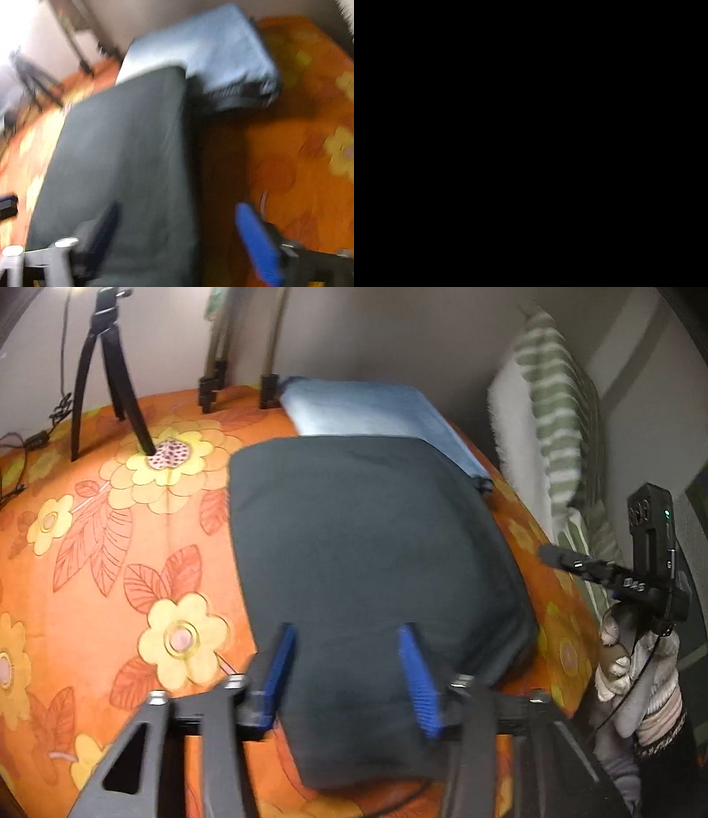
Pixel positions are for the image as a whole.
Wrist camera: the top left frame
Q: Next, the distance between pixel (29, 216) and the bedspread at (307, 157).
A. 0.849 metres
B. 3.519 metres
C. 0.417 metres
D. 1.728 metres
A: C
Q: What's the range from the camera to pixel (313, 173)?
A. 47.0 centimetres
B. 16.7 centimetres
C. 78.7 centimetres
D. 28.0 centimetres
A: B
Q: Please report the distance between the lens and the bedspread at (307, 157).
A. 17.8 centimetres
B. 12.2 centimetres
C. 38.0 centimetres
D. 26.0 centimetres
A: A
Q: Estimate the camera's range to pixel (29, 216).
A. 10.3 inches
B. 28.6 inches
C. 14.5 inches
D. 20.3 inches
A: A
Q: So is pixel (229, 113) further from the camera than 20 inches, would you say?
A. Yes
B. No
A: B
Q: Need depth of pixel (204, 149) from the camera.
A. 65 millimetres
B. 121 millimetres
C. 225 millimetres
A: C
